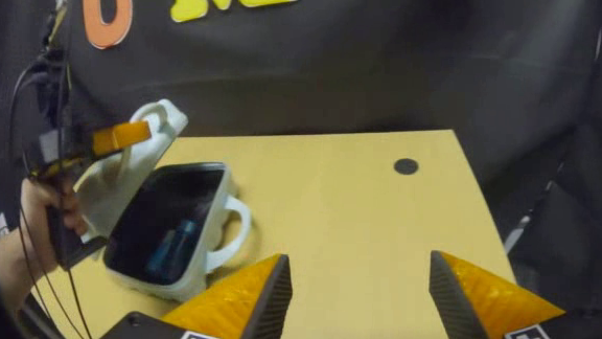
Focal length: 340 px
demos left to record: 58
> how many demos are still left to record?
58 demos
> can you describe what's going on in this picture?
a hand on the left is using a handheld gripper to hold a pale lid by its handle, over a pale container with a dark inside. the container sits on a light yellowish table with a dark sheet hanging behind it. two orange and black gripper fingers poke in at the bottom.
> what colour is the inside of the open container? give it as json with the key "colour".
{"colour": "black"}
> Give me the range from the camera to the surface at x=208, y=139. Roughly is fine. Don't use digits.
Nine hundred sixty-eight millimetres
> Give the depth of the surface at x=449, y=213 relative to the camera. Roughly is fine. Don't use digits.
Five hundred ninety-three millimetres
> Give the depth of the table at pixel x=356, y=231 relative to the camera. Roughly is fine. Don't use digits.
Five hundred ninety-nine millimetres
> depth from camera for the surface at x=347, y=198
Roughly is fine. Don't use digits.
Six hundred seventy-six millimetres
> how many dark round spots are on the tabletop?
just one
